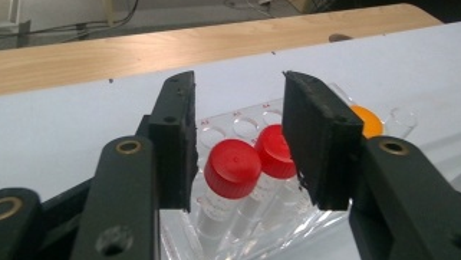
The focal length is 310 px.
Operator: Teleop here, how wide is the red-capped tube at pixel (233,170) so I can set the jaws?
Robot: 0.8 in
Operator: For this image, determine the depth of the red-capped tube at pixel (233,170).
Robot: 4.5 in
